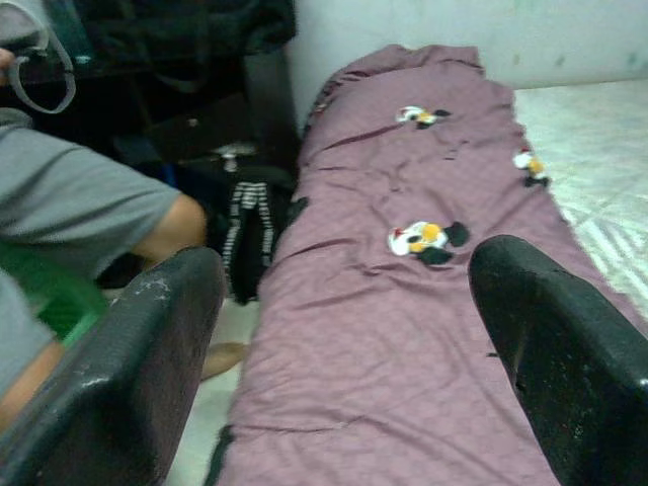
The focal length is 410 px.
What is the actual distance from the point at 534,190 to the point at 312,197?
0.41m

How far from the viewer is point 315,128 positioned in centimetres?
109.0

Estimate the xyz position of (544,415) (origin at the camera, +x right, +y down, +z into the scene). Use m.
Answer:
(0.038, 0.030, 0.073)

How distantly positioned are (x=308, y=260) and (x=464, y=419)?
1.113ft

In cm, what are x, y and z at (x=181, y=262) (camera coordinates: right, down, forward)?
(-3.0, 0.4, 8.6)

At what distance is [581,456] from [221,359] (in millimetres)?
1037

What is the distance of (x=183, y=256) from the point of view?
9.1cm

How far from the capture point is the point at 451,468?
388 millimetres

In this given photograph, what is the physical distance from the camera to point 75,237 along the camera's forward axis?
0.68 m

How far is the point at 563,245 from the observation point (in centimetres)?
60.7

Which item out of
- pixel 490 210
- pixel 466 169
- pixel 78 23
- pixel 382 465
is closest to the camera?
pixel 382 465

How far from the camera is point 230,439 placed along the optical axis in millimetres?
464

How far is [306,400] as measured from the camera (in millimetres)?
467

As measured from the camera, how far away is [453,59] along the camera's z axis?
3.770ft

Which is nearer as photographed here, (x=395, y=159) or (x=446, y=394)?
(x=446, y=394)

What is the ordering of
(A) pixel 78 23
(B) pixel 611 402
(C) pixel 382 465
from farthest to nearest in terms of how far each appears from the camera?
1. (A) pixel 78 23
2. (C) pixel 382 465
3. (B) pixel 611 402

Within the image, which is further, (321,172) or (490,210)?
(321,172)

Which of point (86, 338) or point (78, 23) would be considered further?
point (78, 23)

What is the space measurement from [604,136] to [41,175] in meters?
1.11

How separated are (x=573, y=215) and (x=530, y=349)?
29.13 inches

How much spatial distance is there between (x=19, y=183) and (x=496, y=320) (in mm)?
754

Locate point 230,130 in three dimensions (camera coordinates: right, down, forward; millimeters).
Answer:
(-243, -283, 1032)

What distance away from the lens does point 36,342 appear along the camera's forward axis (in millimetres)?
493
